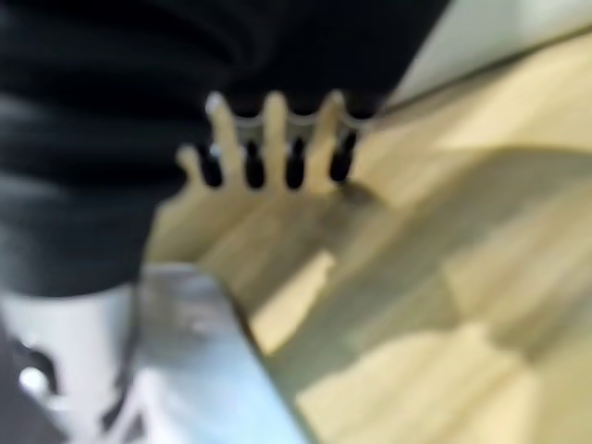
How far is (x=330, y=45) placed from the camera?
0.068 meters

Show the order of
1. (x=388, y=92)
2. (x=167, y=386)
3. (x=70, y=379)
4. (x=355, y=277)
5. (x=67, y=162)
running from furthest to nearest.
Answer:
(x=355, y=277) > (x=167, y=386) > (x=70, y=379) > (x=388, y=92) > (x=67, y=162)

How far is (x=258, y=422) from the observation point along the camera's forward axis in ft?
0.398

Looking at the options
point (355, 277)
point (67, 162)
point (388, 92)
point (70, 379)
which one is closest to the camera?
point (67, 162)

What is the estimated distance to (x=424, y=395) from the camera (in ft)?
0.370

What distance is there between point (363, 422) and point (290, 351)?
1.65 inches

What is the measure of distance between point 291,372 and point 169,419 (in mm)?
54

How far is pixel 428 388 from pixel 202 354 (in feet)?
0.321

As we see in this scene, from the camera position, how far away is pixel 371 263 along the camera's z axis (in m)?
0.151

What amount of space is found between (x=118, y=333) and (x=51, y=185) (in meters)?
0.063

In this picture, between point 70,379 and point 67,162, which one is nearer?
point 67,162

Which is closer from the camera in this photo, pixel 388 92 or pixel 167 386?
pixel 388 92

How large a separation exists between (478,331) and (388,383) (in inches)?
1.64

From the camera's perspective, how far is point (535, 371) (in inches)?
4.08

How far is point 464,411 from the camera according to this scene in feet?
0.346

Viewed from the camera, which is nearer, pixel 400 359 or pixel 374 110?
pixel 374 110

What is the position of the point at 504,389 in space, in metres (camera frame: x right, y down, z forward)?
(0.079, 0.055, 0.104)

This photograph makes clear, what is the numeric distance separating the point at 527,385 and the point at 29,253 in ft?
0.531

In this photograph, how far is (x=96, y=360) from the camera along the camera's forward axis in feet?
0.345

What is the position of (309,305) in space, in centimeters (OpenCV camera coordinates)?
(1.4, 3.6, 15.1)

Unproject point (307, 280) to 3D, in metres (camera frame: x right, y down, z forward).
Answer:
(0.014, 0.024, 0.160)

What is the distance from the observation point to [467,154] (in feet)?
0.542

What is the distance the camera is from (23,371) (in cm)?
10.3
